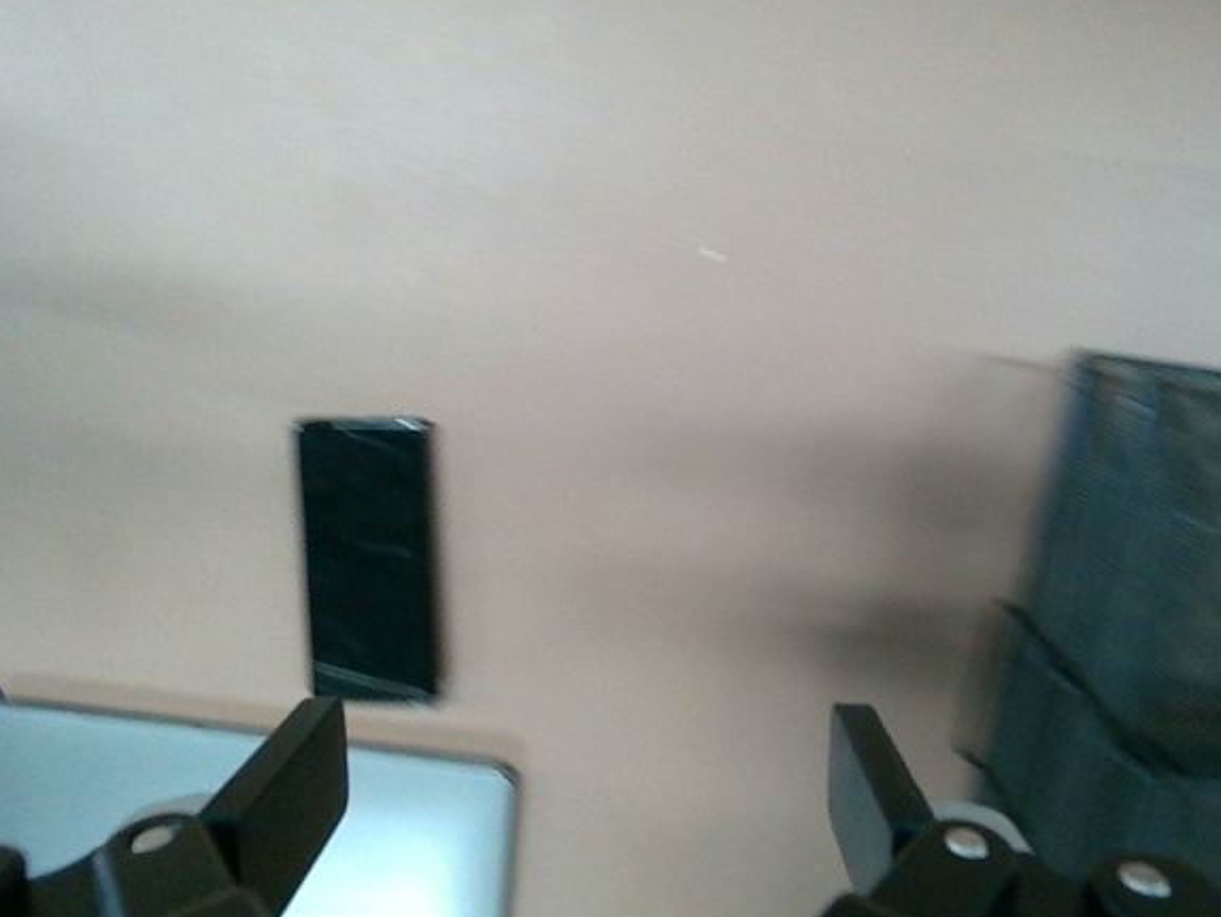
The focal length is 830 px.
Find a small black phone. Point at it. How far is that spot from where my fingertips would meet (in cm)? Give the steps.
Where the fingertips would meet: pixel (595, 724), depth ~ 16.4 cm
Small black phone: pixel (369, 494), depth ~ 43.5 cm
Ahead = object depth - fingertip depth = 43.5 - 16.4 = 27.1 cm
Right of the fingertips ~ -13.8 cm
Down from the fingertips ~ -2.3 cm
Total distance = sqrt(ahead**2 + right**2 + down**2) = sqrt(27.1**2 + (-13.8)**2 + (-2.3)**2) = 30.5 cm
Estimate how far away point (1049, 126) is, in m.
0.389
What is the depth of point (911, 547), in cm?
42.7
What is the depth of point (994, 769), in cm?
41.5
